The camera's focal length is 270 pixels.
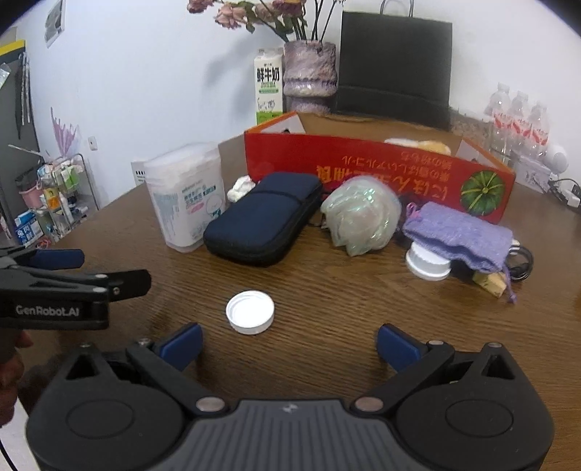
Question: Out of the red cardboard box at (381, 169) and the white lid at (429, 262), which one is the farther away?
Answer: red cardboard box

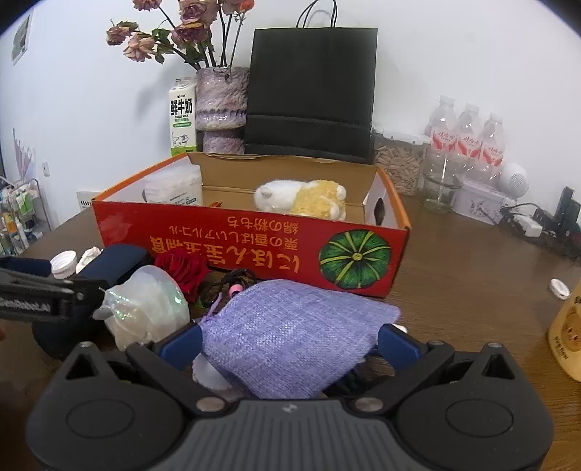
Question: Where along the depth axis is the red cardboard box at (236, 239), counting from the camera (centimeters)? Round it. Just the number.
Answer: 23

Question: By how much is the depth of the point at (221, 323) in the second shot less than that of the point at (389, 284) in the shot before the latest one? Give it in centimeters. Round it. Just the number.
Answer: 3

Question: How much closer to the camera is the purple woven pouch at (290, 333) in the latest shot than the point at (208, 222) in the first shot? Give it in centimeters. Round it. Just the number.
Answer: 7

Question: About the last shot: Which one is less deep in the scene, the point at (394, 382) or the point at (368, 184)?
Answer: point at (394, 382)

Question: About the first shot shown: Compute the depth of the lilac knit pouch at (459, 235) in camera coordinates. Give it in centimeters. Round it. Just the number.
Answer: 19

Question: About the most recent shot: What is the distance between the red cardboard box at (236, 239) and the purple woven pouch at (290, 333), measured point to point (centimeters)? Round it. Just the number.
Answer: 10

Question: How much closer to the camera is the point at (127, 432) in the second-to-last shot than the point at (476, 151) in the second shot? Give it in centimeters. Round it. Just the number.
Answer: 40

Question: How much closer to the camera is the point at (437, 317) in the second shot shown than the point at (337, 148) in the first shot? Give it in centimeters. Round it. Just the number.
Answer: 5

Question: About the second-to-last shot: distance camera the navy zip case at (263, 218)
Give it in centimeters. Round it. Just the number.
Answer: 22

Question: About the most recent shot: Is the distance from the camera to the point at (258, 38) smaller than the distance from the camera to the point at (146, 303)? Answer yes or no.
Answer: no

